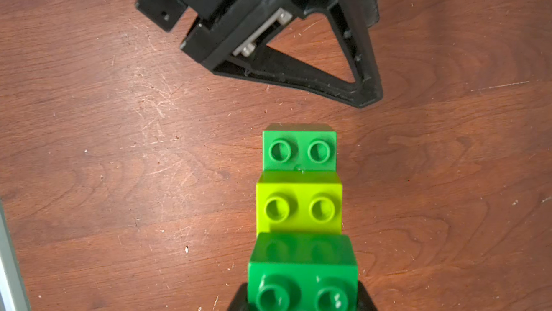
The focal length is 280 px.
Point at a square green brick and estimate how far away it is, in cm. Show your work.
Pixel: (298, 199)
Opposite edges: (256, 201), (341, 202)
Apparent size = √((341 - 256)² + (202 - 201)²) = 85 px
True size ≈ 3.0 cm
Depth = focal length × true size / apparent size = 280 × 3.0 / 85 = 9.9 cm
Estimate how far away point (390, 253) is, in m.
0.27
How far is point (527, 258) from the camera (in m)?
0.28
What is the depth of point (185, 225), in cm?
26.3
